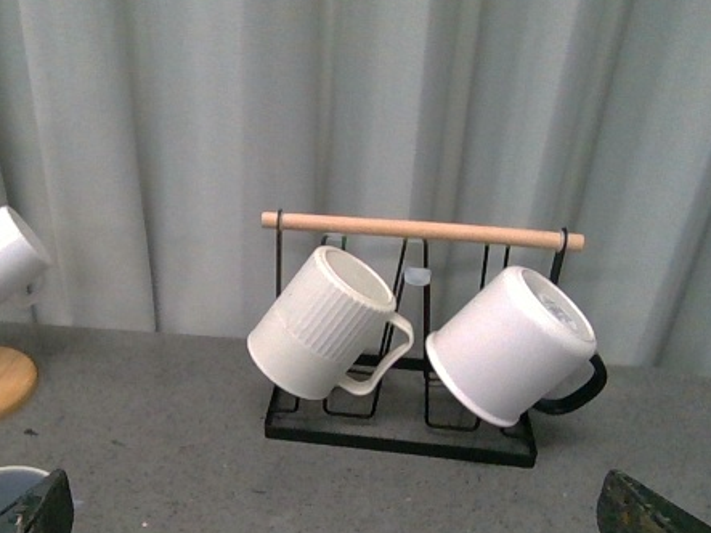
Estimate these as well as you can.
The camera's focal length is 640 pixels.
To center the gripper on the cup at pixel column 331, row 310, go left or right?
right

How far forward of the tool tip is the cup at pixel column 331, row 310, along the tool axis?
around 338mm

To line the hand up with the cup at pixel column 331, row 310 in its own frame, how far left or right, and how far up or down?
35mm to the right and 142mm down

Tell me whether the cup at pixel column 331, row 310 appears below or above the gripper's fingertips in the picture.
above

